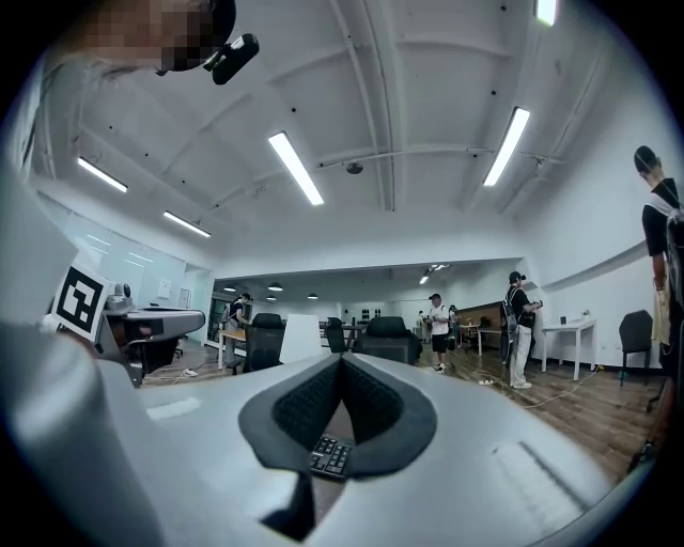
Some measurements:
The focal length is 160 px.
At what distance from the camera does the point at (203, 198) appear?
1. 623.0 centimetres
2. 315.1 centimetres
2
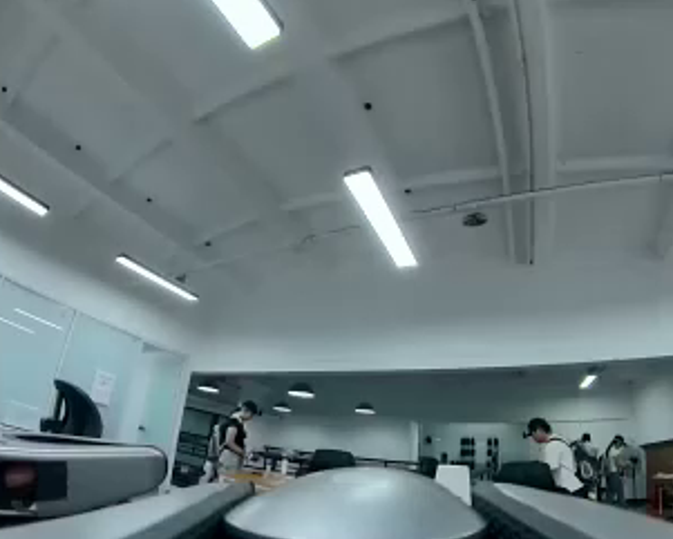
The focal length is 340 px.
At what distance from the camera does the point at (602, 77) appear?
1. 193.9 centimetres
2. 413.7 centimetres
1
